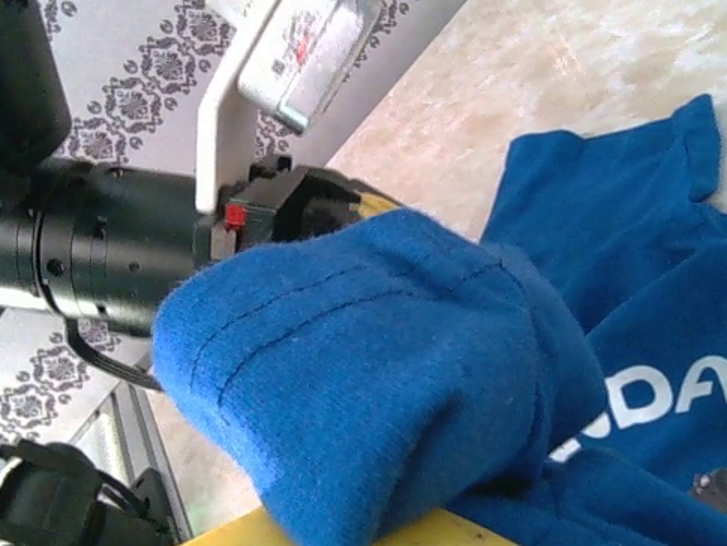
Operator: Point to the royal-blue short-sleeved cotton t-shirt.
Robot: (362, 380)
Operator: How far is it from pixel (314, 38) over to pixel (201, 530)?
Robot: 414 mm.
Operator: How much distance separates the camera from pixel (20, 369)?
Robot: 674 mm.
